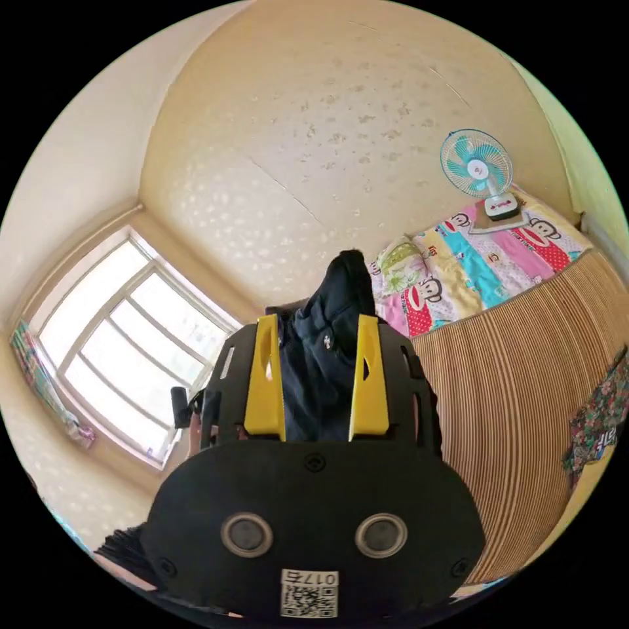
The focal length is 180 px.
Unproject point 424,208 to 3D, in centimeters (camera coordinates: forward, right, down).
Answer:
(101.2, 76.7, -78.1)

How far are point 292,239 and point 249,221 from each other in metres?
0.453

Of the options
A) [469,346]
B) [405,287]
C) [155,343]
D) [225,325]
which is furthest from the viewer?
[225,325]

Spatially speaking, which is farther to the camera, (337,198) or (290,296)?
(290,296)

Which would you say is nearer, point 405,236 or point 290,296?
point 405,236

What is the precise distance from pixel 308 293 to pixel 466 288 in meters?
1.480

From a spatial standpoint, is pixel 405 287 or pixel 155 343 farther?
pixel 155 343

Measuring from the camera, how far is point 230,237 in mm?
1663

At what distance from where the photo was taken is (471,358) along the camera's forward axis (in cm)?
47.9

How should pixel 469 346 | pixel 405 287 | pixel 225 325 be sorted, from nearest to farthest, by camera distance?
pixel 469 346
pixel 405 287
pixel 225 325

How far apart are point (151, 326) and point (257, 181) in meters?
1.906

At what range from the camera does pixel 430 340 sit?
2.151ft

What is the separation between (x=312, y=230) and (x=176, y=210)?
166.3 centimetres

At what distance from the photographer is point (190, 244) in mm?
1850

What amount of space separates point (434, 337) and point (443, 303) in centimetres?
18.3

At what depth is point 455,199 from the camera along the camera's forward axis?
0.876 metres

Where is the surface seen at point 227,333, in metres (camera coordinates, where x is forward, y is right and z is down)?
(2.246, -1.155, 0.163)

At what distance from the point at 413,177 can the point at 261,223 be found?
4.189 ft

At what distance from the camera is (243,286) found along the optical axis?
2.142 meters

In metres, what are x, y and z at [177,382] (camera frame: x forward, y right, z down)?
(1.638, -1.534, 0.691)

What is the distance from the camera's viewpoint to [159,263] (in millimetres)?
1813

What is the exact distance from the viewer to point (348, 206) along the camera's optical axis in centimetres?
118.9

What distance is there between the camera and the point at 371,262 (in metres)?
1.441
